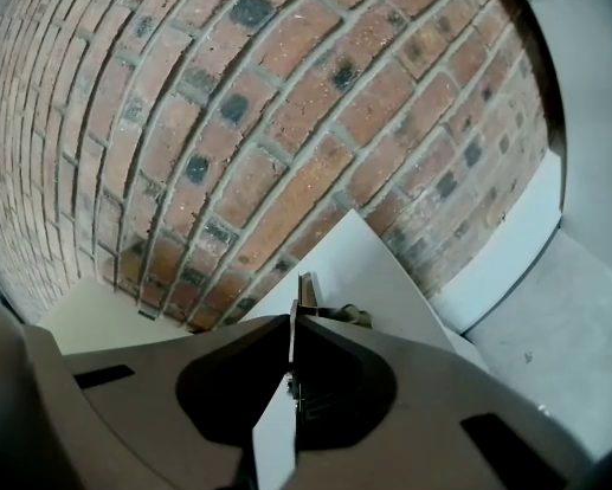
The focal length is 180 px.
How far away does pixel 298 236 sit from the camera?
258 millimetres

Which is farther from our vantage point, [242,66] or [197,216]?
[197,216]

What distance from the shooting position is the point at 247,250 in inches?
10.28

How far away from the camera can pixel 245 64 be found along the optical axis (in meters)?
0.129

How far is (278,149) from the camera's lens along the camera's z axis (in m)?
0.188

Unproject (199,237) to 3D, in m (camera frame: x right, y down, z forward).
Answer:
(-0.156, -0.009, 0.239)

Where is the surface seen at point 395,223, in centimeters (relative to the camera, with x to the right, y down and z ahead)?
(14.3, -3.3, 26.8)

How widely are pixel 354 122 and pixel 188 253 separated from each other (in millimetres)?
300

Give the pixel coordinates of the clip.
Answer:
[307,292]

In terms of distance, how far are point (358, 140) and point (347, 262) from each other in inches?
5.75

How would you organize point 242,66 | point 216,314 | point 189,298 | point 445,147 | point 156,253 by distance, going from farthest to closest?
point 216,314 → point 189,298 → point 156,253 → point 445,147 → point 242,66

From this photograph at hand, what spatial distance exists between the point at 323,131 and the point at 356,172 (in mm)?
67

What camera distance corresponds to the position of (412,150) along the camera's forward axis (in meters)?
0.205

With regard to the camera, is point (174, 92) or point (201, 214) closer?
point (174, 92)

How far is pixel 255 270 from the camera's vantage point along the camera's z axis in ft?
0.935

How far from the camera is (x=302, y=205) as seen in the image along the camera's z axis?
232mm

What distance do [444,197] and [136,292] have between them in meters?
0.619

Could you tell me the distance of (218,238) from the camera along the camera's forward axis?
244 mm
